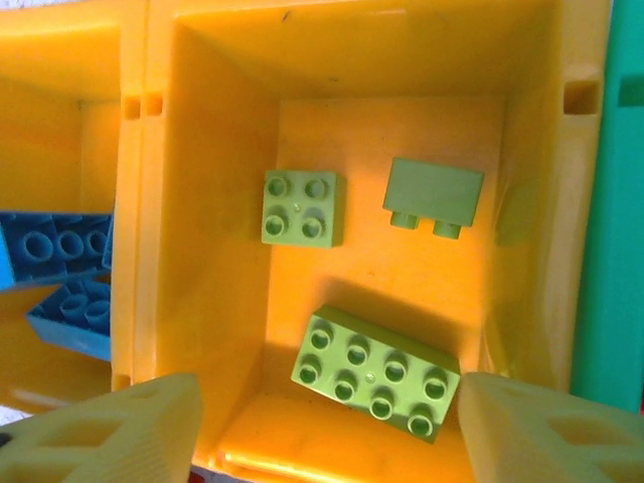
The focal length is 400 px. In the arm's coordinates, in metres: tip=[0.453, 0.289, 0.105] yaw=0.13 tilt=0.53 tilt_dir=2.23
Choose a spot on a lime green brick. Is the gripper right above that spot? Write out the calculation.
Lime green brick: at (376, 371)
Spot straight below the gripper: (379, 327)
Gap right in the picture ≈ 0.000 m
Gap up in the picture ≈ -0.016 m
Picture right, in the arm's axes = (cos(yaw), sin(yaw)) = (cos(0.13), sin(0.13)) = (0.992, 0.130)
Picture up, in the arm's axes = (-sin(yaw), cos(yaw)) = (-0.130, 0.992)
Move = gap right * picture right + gap up * picture up = 0.000 * (0.992, 0.130) + (-0.016) * (-0.130, 0.992) = (0.002, -0.016) m
Goal = tip + move = (0.453, 0.289) + (0.002, -0.016) = (0.455, 0.273) m
Length of the move = sqrt(0.002^2 + (-0.016)^2) = 0.016 m
Lined up (within 0.02 m)? 0.016 < 0.02, so yes
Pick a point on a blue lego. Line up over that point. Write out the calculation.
Blue lego: at (47, 249)
Spot straight below the gripper: (379, 327)
Gap right in the picture ≈ -0.140 m
Gap up in the picture ≈ 0.034 m
Picture right, in the arm's axes = (cos(yaw), sin(yaw)) = (cos(0.13), sin(0.13)) = (0.992, 0.130)
Picture up, in the arm's axes = (-sin(yaw), cos(yaw)) = (-0.130, 0.992)
Move = gap right * picture right + gap up * picture up = -0.140 * (0.992, 0.130) + 0.034 * (-0.130, 0.992) = (-0.143, 0.016) m
Goal = tip + move = (0.453, 0.289) + (-0.143, 0.016) = (0.310, 0.305) m
Length of the move = sqrt((-0.143)^2 + 0.016^2) = 0.144 m
Lined up to begin with (within 0.02 m)? 0.144 >= 0.02, so no
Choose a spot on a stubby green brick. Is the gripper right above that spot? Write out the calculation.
Stubby green brick: at (424, 190)
Spot straight below the gripper: (379, 327)
Gap right in the picture ≈ 0.019 m
Gap up in the picture ≈ 0.053 m
Picture right, in the arm's axes = (cos(yaw), sin(yaw)) = (cos(0.13), sin(0.13)) = (0.992, 0.130)
Picture up, in the arm's axes = (-sin(yaw), cos(yaw)) = (-0.130, 0.992)
Move = gap right * picture right + gap up * picture up = 0.019 * (0.992, 0.130) + 0.053 * (-0.130, 0.992) = (0.012, 0.055) m
Goal = tip + move = (0.453, 0.289) + (0.012, 0.055) = (0.465, 0.344) m
Length of the move = sqrt(0.012^2 + 0.055^2) = 0.056 m
Lined up (within 0.02 m)? 0.056 >= 0.02, so no
